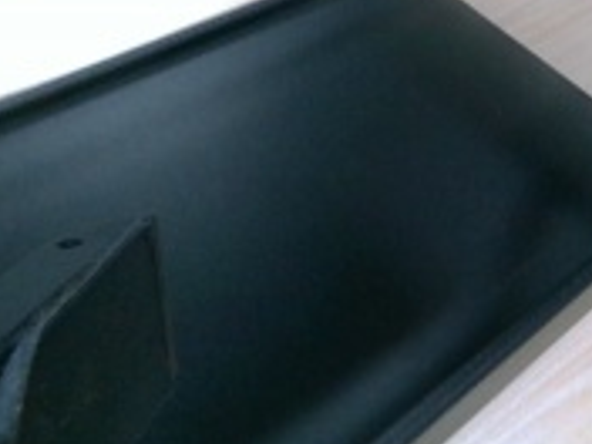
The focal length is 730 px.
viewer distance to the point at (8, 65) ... 32.4 centimeters
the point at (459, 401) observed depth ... 22.6 centimeters
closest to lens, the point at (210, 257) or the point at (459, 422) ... the point at (459, 422)
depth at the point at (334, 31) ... 34.2 centimeters
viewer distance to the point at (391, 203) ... 27.6 centimeters
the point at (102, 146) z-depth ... 29.4 centimeters
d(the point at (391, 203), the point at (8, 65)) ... 17.0 centimeters
